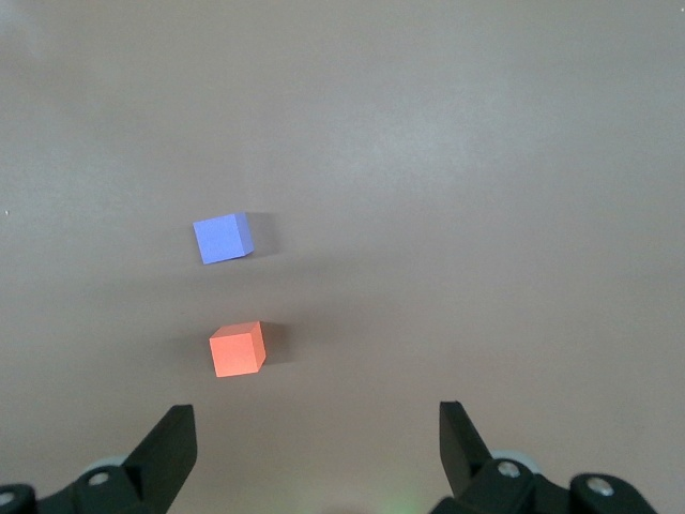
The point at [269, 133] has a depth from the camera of 61 centimeters.
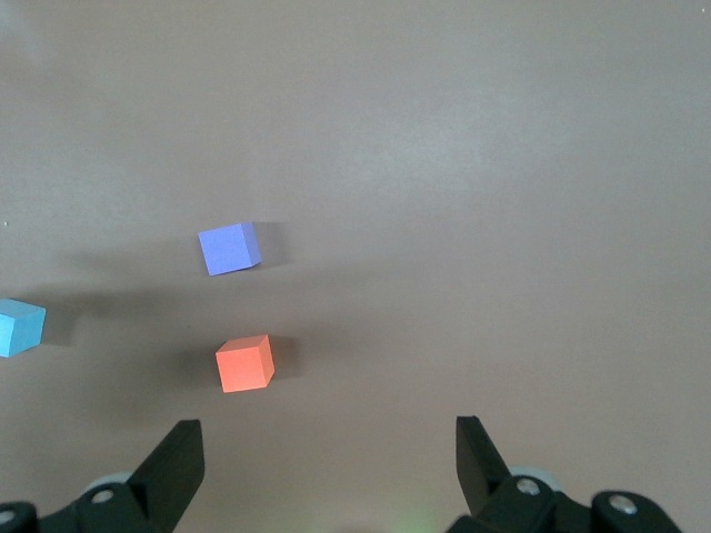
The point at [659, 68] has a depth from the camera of 58 centimeters.
